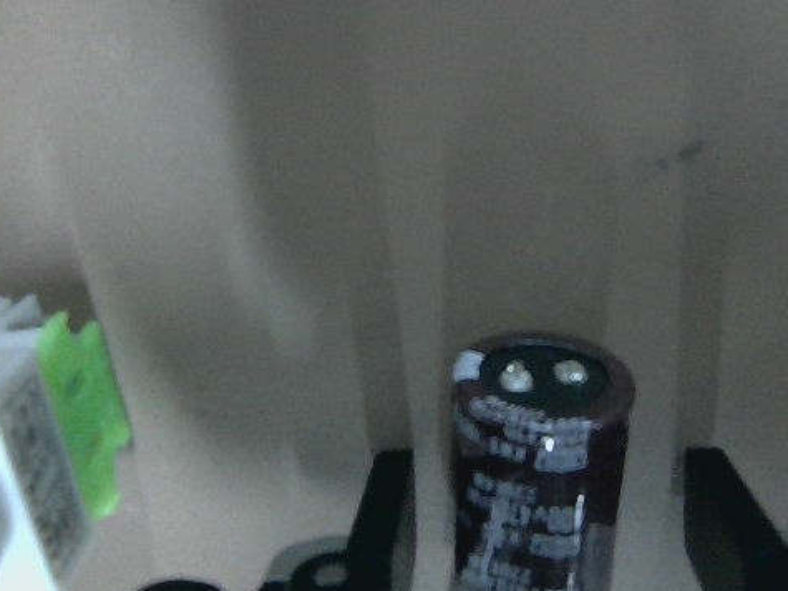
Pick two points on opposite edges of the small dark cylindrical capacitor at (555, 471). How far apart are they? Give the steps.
Physical size ≈ 2.7 cm
Edge pixels: (454, 471), (620, 472)
Size in pixels = √((620 − 454)² + (472 − 471)²) = 166 px
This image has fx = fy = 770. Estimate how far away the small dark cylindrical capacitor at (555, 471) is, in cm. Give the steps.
Depth = focal length × physical size / size in pixels = 770 × 2.7 / 166 = 12.5 cm
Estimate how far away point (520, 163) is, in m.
0.134
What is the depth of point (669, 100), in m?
0.132
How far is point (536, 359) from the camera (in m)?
0.137
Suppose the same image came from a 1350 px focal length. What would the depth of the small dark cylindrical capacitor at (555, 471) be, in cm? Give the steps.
Depth = focal length × physical size / size in pixels = 1350 × 2.7 / 166 = 22.0 cm
